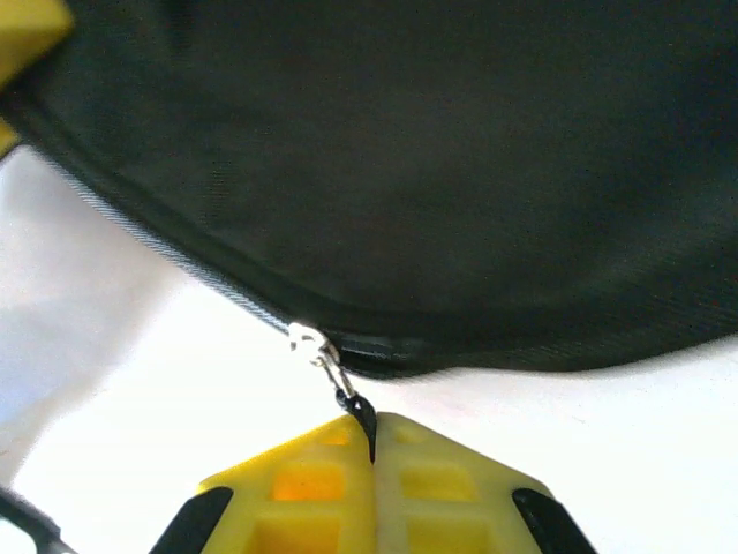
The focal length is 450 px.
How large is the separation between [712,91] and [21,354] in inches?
13.49

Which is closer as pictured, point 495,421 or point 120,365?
point 495,421

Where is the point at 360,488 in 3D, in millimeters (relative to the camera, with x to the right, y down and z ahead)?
(-1, 30, 64)

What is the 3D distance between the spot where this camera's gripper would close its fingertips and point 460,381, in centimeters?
7.8

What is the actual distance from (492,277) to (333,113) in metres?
0.072

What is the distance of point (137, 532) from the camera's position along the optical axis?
24.6 centimetres

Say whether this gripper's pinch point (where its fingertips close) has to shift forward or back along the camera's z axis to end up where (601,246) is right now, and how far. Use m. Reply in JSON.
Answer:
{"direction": "forward", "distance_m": 0.032}

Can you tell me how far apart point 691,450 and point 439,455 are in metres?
0.114

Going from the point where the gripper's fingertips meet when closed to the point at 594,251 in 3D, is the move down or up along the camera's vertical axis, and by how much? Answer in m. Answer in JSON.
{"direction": "up", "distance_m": 0.041}

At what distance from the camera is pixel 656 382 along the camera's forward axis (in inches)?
5.54

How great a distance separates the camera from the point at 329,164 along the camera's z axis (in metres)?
0.143

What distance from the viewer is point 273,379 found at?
19.7cm

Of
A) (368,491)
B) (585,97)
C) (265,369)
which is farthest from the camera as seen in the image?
(265,369)

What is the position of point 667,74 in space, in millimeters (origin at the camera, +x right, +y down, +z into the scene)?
(83, -56, 124)

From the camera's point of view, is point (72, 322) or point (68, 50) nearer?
point (68, 50)

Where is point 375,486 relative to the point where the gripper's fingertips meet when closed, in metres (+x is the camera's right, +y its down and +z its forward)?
(0.000, -0.004, -0.030)

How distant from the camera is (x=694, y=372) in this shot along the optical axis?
13.6 centimetres

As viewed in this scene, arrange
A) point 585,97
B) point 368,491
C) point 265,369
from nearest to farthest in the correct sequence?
point 368,491 < point 585,97 < point 265,369

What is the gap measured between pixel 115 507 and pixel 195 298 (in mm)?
140

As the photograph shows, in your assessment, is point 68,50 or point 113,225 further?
point 113,225

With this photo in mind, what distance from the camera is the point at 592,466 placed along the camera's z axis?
0.151 meters

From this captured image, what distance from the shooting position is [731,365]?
0.133m

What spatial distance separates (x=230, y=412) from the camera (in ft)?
0.685

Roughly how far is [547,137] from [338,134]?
64 millimetres

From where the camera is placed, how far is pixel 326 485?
0.072 meters

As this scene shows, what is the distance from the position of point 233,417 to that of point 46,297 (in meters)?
0.133

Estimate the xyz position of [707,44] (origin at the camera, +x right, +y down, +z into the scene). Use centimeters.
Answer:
(9.2, -6.3, 12.1)
